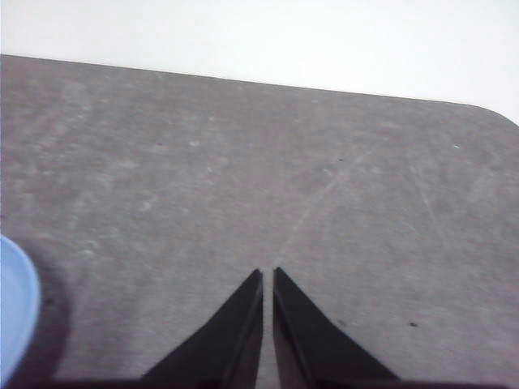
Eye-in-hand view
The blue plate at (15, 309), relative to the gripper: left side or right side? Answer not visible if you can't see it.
left
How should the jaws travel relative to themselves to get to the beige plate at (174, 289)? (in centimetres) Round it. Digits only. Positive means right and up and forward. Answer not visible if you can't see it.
not visible
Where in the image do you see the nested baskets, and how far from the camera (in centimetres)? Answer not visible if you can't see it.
not visible
